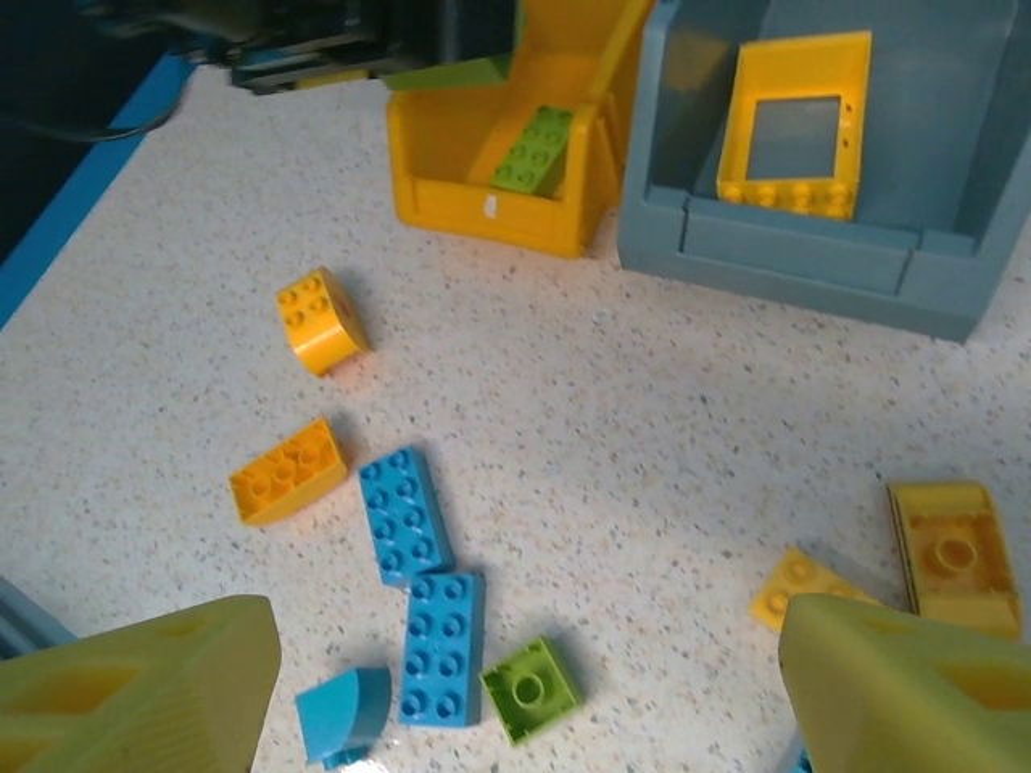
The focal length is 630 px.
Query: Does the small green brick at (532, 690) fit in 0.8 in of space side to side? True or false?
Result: False
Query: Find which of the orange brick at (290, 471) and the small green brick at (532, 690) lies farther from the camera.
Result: orange brick
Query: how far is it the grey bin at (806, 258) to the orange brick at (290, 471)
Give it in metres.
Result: 0.276
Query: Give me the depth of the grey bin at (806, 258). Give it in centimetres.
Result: 26.6
